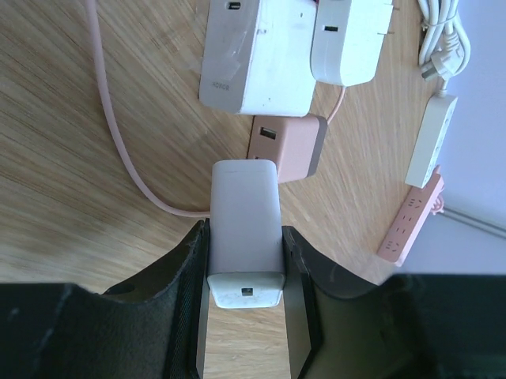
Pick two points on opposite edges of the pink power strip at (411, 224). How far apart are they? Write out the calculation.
Actual span ~ 19.6 cm
Endpoints: (391, 261), (439, 175)
Span in pixels = sqrt((439 - 391)**2 + (261 - 175)**2) = 98 px
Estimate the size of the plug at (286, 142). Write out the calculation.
Actual span ~ 3.7 cm
Endpoints: (280, 182), (291, 118)
Span in pixels = sqrt((291 - 280)**2 + (182 - 118)**2) = 65 px
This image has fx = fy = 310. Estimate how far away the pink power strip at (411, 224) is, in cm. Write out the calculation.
Depth = focal length * actual span / span in pixels = 310 * 19.6 / 98 = 62.0 cm
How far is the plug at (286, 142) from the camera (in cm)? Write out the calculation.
Depth = focal length * actual span / span in pixels = 310 * 3.7 / 65 = 17.6 cm
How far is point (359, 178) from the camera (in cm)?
36.2
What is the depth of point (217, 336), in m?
0.247
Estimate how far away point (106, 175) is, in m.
0.125
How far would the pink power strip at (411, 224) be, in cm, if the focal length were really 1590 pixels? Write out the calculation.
Depth = focal length * actual span / span in pixels = 1590 * 19.6 / 98 = 318.0 cm
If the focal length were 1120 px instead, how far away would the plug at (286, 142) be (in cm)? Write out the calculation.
Depth = focal length * actual span / span in pixels = 1120 * 3.7 / 65 = 63.8 cm
